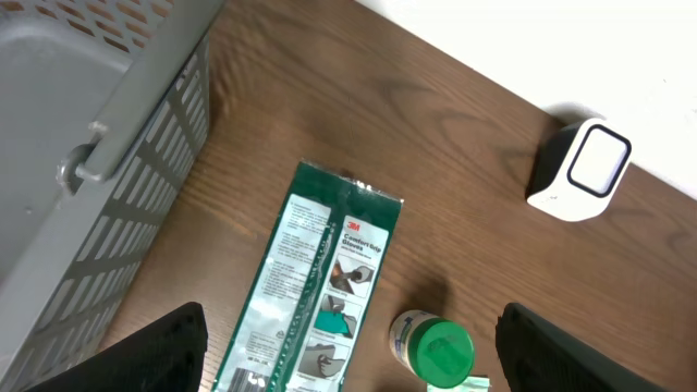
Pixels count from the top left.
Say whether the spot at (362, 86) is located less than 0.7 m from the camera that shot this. yes
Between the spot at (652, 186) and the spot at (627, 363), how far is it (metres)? 0.285 m
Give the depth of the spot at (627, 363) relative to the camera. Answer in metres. 0.511 m
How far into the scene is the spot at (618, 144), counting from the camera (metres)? 0.459 m
